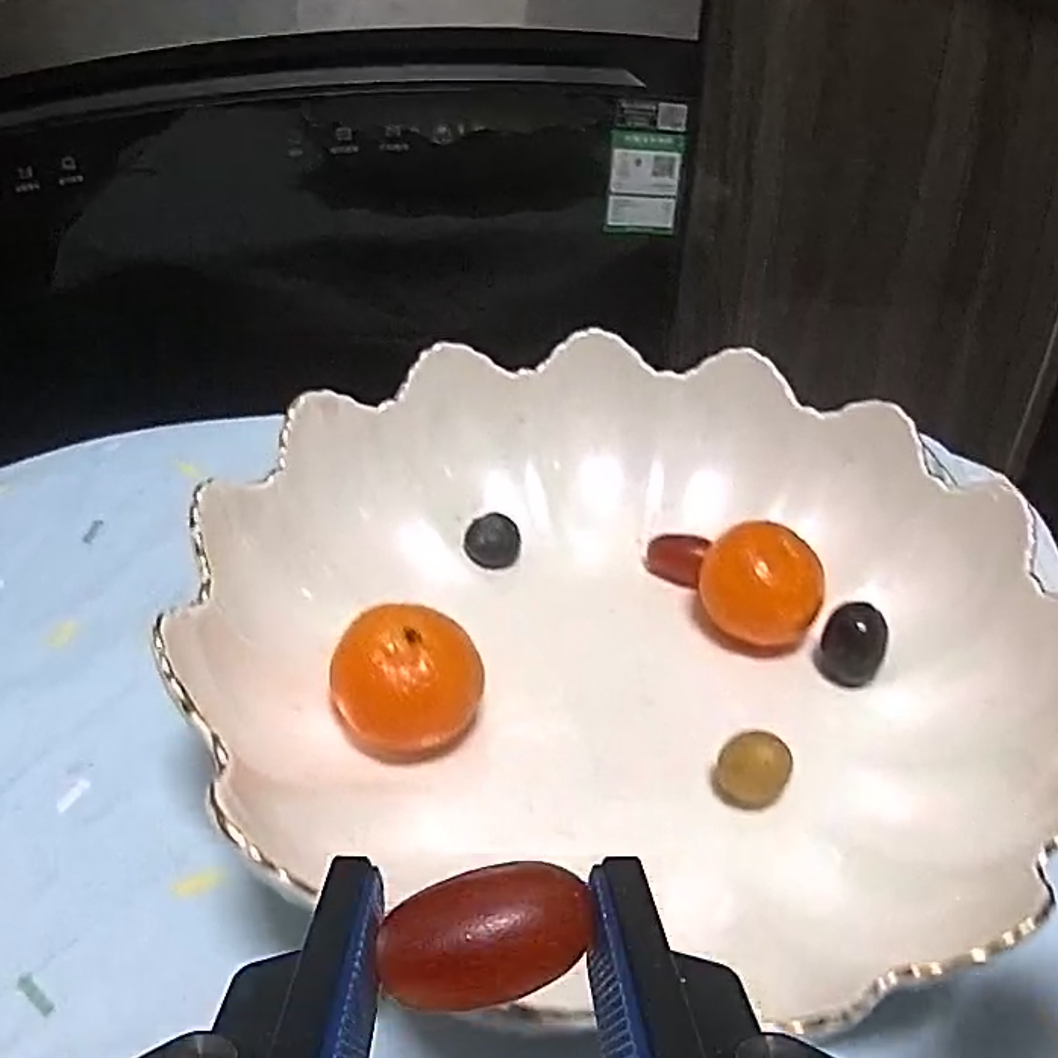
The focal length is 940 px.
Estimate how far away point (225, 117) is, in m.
0.444
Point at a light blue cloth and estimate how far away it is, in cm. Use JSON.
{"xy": [18, 899], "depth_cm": 24.8}
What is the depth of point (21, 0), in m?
0.368
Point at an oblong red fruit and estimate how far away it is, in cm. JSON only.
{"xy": [497, 932], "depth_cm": 11.1}
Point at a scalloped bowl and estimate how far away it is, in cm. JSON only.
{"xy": [935, 782], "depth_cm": 26.7}
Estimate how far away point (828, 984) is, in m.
0.188
